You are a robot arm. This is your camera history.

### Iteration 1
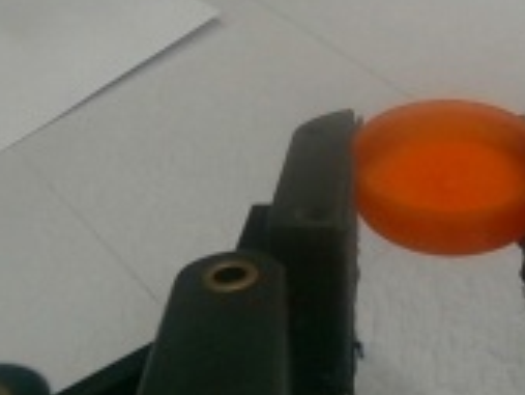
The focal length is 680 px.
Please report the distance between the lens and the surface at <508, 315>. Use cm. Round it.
Estimated at 15 cm.
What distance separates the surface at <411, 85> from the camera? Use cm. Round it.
Approximately 20 cm.
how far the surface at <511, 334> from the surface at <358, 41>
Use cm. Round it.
Approximately 11 cm.

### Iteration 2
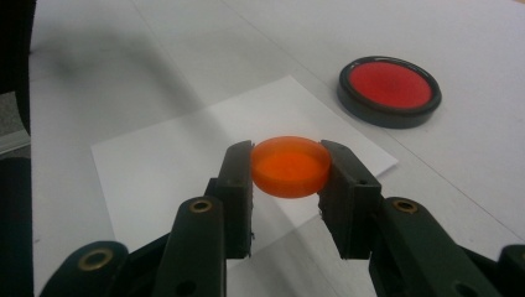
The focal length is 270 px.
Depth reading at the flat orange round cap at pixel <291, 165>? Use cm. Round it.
Looks like 8 cm.
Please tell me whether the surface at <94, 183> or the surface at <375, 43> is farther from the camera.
The surface at <375, 43> is further away.
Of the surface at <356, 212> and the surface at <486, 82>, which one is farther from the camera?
It's the surface at <486, 82>.
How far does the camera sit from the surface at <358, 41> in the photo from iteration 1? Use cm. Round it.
The surface at <358, 41> in the photo from iteration 1 sits about 21 cm away.
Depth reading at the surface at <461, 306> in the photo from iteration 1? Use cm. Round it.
The depth is 15 cm.

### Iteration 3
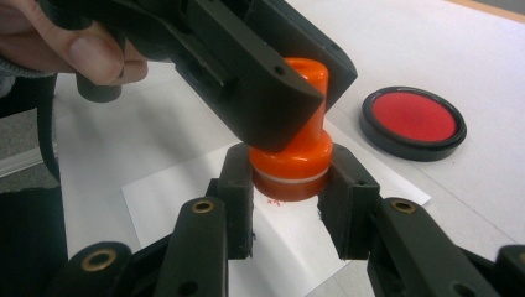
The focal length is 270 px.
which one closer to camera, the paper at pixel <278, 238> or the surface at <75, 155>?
The paper at pixel <278, 238> is nearer.
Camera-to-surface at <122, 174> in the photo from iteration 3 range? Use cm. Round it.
17 cm, roughly.

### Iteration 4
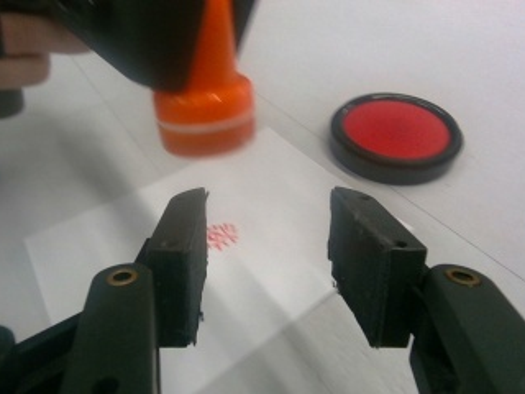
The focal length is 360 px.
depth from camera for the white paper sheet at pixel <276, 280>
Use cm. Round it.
It's 15 cm away.
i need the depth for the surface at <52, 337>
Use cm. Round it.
About 6 cm from the camera.
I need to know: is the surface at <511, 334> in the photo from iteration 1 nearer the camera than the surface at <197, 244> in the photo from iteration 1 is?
yes
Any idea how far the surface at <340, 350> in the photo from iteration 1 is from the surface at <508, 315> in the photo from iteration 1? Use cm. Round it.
approx 9 cm
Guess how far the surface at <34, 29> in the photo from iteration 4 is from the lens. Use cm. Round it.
Maybe 13 cm.
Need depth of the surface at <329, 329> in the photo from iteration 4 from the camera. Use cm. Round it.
Looks like 14 cm.
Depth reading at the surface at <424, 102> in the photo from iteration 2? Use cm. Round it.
Close to 17 cm.
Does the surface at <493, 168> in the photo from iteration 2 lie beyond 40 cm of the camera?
no
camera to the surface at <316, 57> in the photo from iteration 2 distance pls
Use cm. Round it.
Roughly 23 cm from the viewpoint.
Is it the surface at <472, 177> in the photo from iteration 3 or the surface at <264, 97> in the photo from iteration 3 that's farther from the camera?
It would be the surface at <472, 177> in the photo from iteration 3.
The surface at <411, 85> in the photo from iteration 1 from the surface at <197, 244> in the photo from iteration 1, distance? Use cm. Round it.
I get 8 cm.
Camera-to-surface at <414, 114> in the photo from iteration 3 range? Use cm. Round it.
It's roughly 19 cm from the lens.
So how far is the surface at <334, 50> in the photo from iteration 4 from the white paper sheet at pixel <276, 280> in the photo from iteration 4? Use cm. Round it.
22 cm
